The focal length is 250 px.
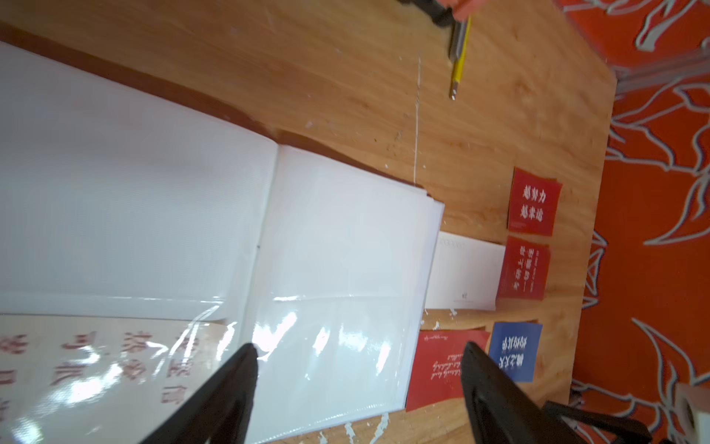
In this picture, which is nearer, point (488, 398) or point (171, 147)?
point (488, 398)

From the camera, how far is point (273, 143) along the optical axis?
0.203 meters

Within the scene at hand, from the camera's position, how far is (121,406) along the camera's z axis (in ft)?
0.525

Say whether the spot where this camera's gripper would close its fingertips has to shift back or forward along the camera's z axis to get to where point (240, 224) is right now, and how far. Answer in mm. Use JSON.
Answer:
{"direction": "forward", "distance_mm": 98}

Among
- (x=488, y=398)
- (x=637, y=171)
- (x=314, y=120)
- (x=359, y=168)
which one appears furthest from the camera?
(x=637, y=171)

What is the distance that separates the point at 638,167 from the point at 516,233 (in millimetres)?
423

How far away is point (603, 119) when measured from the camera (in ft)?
1.862

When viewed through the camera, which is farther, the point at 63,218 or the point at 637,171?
the point at 637,171

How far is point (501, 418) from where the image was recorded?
0.070 meters

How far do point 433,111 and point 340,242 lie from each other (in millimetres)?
187

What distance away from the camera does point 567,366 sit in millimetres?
570

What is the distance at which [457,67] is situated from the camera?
30.6 centimetres

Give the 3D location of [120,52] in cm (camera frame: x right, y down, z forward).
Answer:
(-15.2, -9.8, 15.9)

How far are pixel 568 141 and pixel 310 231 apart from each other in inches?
21.43

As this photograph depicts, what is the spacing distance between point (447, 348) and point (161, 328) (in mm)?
329

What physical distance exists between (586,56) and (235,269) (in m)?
0.721

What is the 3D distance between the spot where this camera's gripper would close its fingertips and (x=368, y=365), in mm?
206

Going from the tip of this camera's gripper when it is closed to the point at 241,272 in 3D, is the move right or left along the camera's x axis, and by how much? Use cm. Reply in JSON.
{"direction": "left", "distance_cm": 9.1}

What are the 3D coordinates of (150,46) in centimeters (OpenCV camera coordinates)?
(-13.8, -10.6, 16.6)

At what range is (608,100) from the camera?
574 millimetres

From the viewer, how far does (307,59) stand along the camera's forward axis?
219mm

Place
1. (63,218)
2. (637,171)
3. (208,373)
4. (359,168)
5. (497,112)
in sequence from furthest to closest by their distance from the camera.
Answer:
1. (637,171)
2. (497,112)
3. (359,168)
4. (208,373)
5. (63,218)

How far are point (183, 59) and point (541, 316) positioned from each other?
641mm

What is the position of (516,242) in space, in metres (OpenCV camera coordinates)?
(0.266, 0.041, 0.414)

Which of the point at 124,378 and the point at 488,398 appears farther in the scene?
the point at 124,378

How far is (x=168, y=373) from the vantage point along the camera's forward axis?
17.1cm

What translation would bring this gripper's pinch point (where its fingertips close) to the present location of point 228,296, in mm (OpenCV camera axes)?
(-99, 7, 95)
